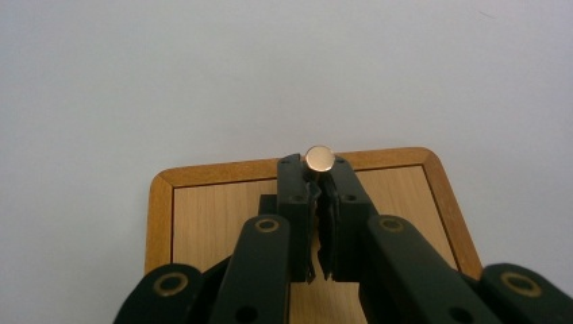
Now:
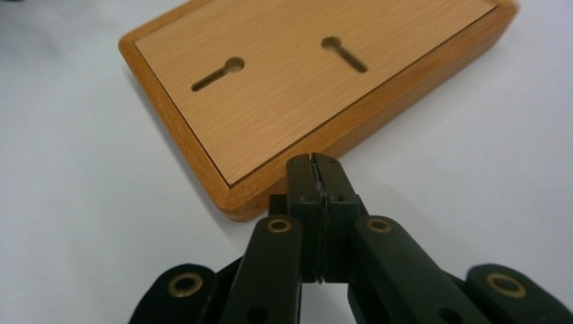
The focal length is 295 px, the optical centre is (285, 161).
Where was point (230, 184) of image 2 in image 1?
moved
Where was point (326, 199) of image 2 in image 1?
on the gripper
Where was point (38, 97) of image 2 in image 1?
out of view
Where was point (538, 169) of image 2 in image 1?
[262, 146]
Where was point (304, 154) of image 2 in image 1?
moved
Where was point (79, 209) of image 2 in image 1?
out of view
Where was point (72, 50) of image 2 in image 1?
out of view
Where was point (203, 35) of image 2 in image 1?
out of view
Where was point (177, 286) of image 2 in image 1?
on the gripper
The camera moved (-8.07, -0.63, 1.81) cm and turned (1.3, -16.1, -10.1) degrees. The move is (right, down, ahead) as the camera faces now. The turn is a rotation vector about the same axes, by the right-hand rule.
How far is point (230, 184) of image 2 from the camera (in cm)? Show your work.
Same point in image 1: it moved, so can't triangulate
Estimated depth ≈ 11.4 cm
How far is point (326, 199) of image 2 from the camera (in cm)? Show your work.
Same point in image 1: it moves with the camera, so can't triangulate
Estimated depth ≈ 7.5 cm
